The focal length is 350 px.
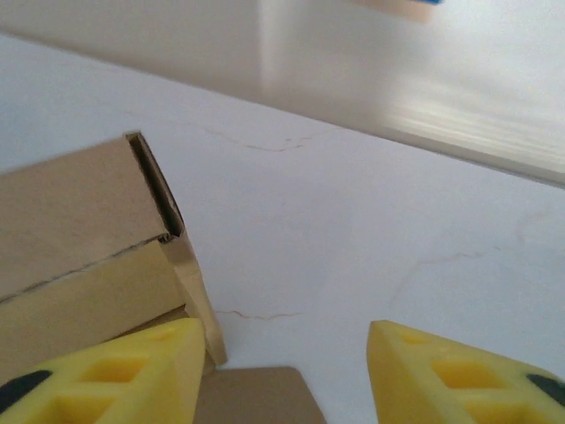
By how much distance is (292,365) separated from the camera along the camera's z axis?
0.233 meters

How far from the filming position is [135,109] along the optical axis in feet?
1.226

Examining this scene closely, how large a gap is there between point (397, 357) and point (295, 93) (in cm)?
35.5

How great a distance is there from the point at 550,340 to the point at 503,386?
0.852ft

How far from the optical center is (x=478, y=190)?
0.338 meters

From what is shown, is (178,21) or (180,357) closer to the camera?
(180,357)

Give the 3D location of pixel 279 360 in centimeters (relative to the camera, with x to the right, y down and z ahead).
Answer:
(-0.1, 10.1, 23.4)

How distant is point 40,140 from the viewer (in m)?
0.339

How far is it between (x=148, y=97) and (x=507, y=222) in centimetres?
38.9

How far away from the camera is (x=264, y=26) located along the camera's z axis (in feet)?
1.115

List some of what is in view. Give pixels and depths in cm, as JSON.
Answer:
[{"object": "white table", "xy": [371, 230], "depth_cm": 30.2}]

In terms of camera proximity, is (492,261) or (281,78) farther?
(281,78)

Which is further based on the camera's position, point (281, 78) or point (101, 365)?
point (281, 78)

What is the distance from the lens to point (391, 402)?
76 millimetres

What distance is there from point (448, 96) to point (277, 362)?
0.290 m

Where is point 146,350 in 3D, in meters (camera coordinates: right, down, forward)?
(-0.028, 0.029, 0.072)

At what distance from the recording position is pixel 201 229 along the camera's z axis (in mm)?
291

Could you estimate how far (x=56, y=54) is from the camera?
423mm
